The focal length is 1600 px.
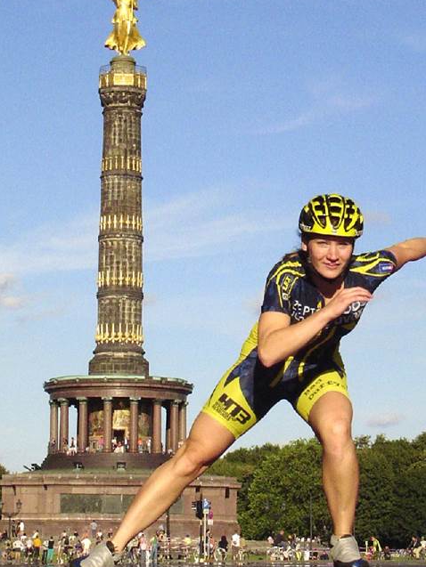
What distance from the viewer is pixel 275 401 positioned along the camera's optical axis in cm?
1000

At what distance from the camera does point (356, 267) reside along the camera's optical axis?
32.6ft

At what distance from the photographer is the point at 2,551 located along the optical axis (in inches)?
3058

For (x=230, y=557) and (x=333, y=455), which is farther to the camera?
(x=230, y=557)

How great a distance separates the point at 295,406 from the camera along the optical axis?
9976 millimetres

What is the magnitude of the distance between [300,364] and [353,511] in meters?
0.95

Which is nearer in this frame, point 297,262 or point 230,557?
point 297,262

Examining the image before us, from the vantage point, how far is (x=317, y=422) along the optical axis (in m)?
9.75

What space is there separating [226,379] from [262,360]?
0.74m

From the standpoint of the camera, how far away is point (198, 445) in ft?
32.1

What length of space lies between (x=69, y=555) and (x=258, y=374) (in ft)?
166

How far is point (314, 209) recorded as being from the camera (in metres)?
9.61

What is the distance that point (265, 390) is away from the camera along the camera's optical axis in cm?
989

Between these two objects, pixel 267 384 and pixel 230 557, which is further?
pixel 230 557

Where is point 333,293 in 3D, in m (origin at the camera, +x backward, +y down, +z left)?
(-9.78, 0.06, -0.74)

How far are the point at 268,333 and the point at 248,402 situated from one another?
2.17ft

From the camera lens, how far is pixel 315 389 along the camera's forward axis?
986 cm

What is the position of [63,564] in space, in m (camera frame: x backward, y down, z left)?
(-52.76, 9.28, 4.92)

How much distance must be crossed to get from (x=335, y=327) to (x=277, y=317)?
0.41 m

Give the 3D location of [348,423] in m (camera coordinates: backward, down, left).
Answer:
(-9.72, 0.85, -0.82)

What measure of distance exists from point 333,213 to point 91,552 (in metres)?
2.48
